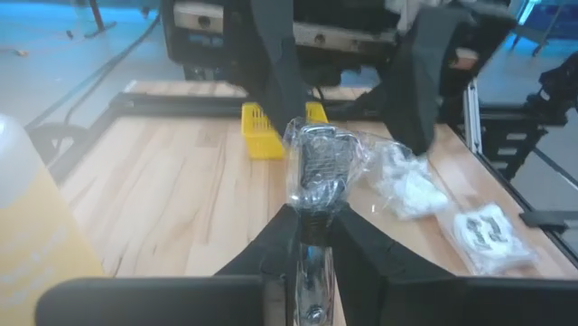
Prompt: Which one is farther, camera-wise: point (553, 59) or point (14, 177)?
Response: point (553, 59)

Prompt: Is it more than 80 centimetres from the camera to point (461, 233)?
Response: no

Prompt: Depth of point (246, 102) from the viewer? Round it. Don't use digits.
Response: sixty-six centimetres

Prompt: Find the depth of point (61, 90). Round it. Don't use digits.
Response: two hundred fifty-two centimetres

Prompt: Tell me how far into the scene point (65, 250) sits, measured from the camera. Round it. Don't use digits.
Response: twenty-two centimetres

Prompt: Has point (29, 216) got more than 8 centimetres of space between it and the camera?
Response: yes

